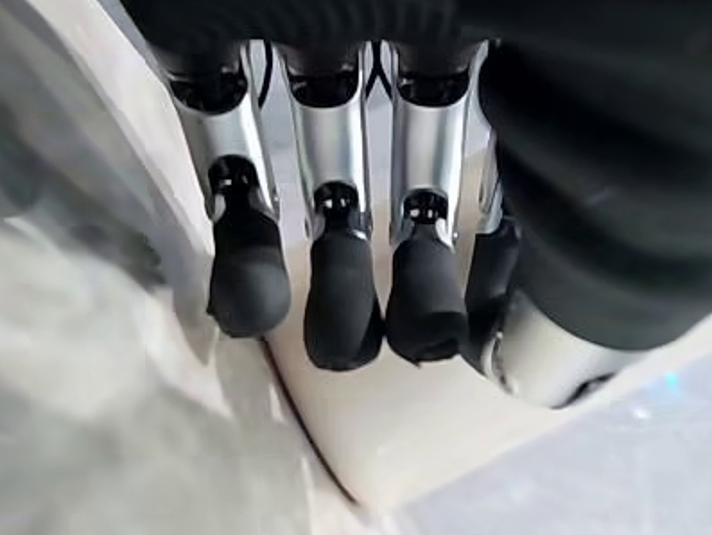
> Relative to the camera, is point column 18, row 394 nearer than point column 456, row 316?
Yes
> Tell me the distance between point column 76, row 148 and point column 660, row 288. (in cm)
Best guess: 10.1 cm.
> Given point column 660, row 288 and point column 456, row 331, return the one farther from the camera.
Point column 456, row 331 is more distant.
> Depth estimate for point column 78, row 214, please. (in cm)
Roughly 9.6 cm from the viewpoint.
> Estimate the distance between the camera and point column 76, row 148. (in cm)
Somewhere near 10.7 cm.
